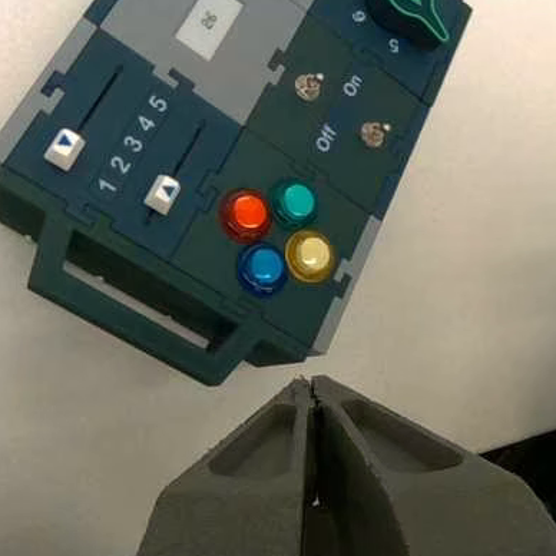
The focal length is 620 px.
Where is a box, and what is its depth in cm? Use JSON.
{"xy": [224, 162], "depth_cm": 37.7}
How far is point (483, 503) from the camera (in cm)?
7.8
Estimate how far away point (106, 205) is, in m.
0.344
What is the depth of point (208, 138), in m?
0.375
